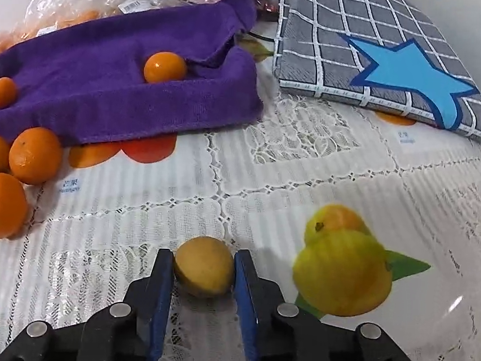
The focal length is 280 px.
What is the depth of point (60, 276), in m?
0.130
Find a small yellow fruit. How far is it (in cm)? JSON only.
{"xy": [204, 271], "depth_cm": 10.6}
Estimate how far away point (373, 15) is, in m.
0.249
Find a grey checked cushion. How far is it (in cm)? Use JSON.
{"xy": [378, 47], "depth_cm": 22.2}
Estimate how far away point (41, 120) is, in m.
0.179
